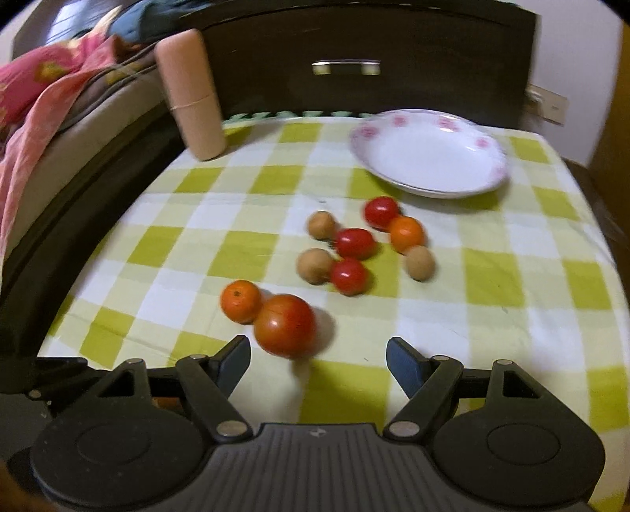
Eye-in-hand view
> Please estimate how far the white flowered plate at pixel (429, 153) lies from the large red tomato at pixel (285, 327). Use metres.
0.276 metres
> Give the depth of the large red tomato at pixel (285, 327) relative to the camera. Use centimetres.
18.3 centimetres
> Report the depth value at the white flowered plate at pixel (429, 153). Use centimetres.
31.9 centimetres
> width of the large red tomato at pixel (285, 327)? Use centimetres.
4.2 centimetres
